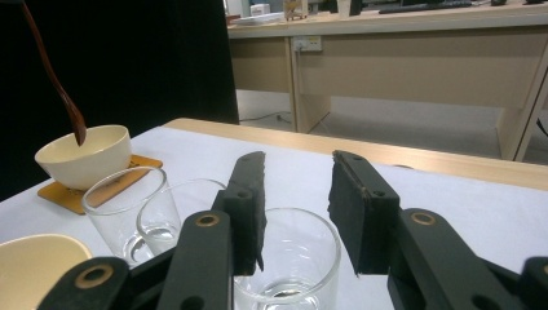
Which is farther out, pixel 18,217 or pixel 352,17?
Pixel 352,17.
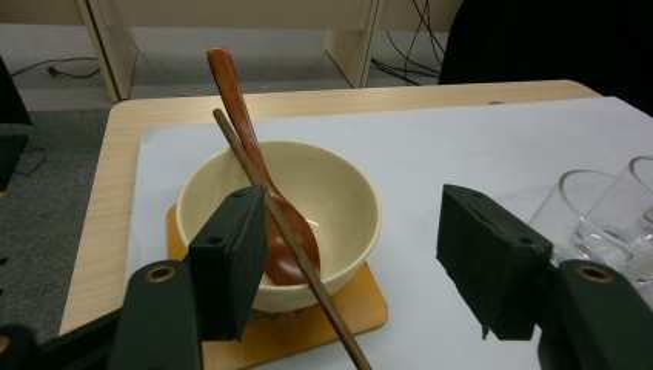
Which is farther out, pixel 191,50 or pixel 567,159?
Pixel 191,50.
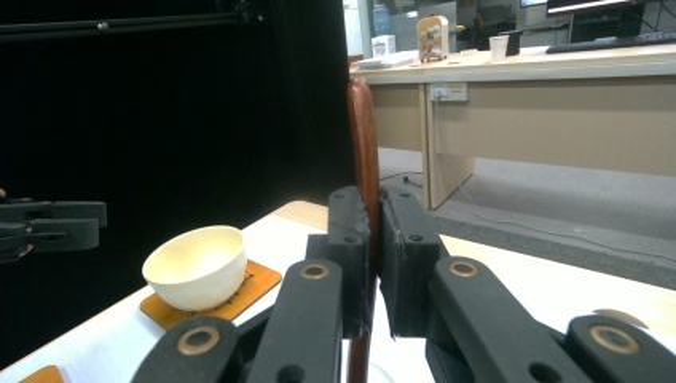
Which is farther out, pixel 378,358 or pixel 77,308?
Pixel 77,308.
